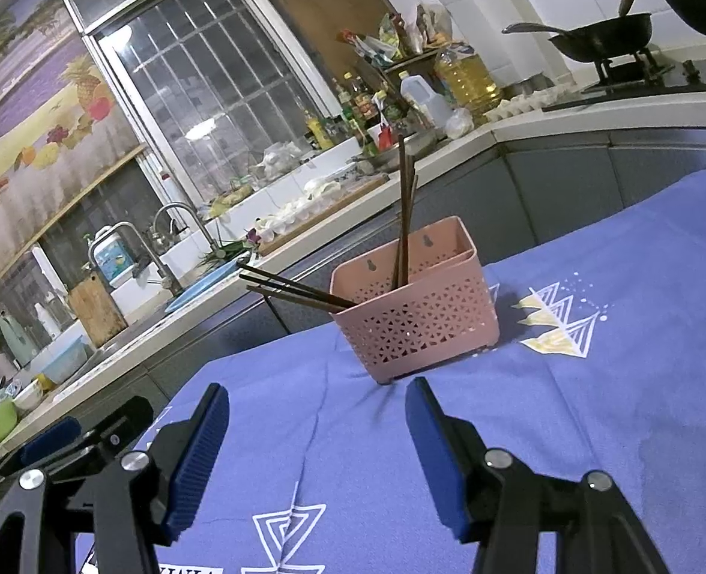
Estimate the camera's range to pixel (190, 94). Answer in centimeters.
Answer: 137.1cm
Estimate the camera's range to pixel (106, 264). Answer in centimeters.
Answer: 122.2cm
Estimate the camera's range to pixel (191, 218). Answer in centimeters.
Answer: 133.4cm
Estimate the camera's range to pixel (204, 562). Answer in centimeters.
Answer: 27.4cm
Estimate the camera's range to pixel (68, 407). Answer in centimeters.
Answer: 80.7cm
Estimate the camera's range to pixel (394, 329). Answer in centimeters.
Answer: 38.3cm
